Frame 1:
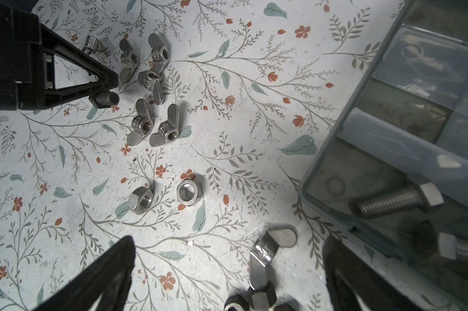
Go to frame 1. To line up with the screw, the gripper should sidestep right.
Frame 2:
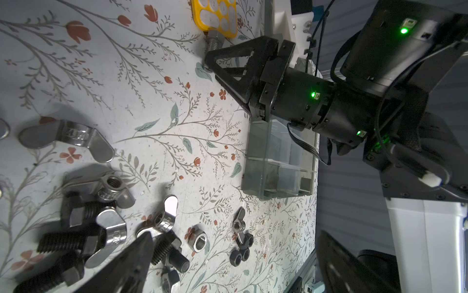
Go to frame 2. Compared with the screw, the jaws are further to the right in the image.
